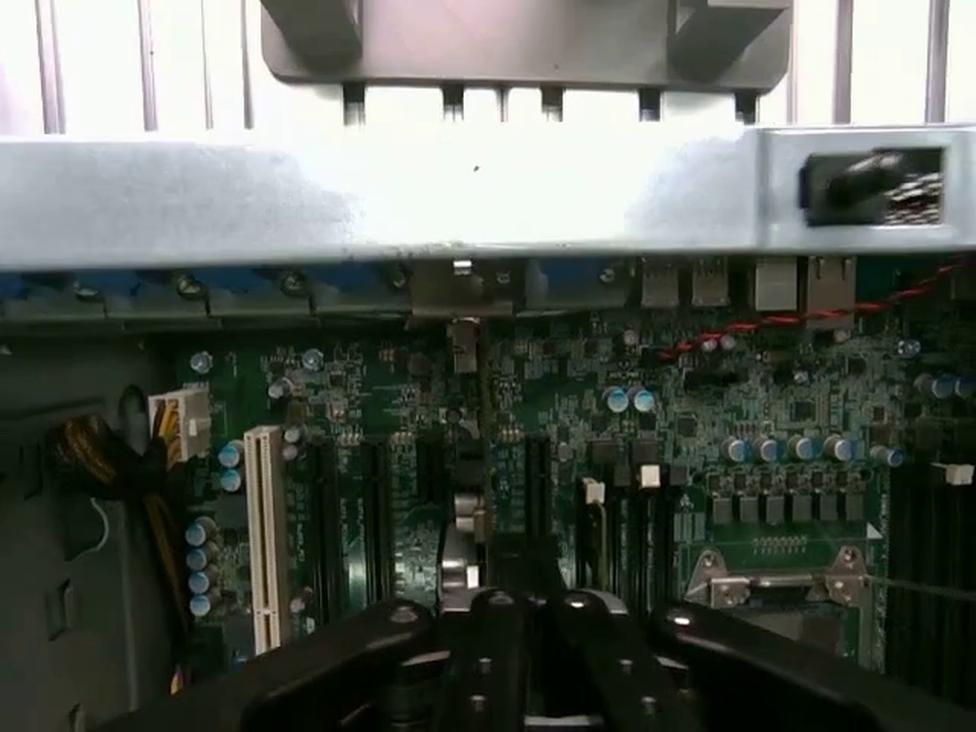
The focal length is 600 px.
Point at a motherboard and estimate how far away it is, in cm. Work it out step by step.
Position in the image: (703, 449)
Edges: (191, 463), (911, 463)
Apparent span = 911 - 191 = 720 px
True span ≈ 27.8 cm
Depth = focal length * true span / apparent span = 600 * 27.8 / 720 = 23.2 cm
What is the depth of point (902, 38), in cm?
24.3
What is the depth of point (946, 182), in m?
0.079
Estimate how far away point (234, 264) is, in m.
0.077
